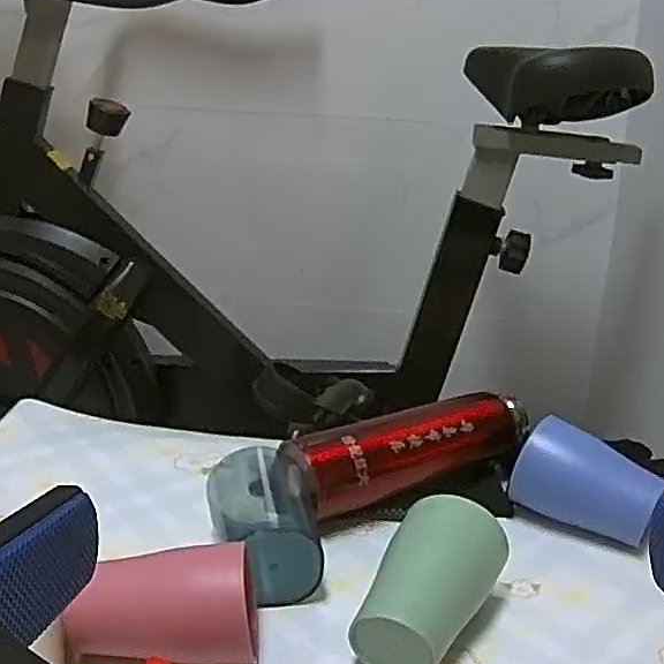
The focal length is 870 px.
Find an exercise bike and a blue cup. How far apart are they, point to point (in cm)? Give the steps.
Exercise bike: at (133, 273), depth ≈ 105.9 cm
Blue cup: at (588, 478), depth ≈ 58.1 cm
Gap across the image ≈ 48.7 cm
Depth gap = 105.9 − 58.1 = 47.8 cm
Total distance = √(gap across the image² + depth gap²) = √(48.7² + 47.8²) = 68.2 cm
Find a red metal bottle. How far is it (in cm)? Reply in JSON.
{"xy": [405, 451], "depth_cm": 60.4}
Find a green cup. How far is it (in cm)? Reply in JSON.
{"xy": [429, 591], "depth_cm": 45.4}
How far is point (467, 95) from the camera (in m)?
1.276
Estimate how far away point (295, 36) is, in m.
1.260
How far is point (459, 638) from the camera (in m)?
0.487
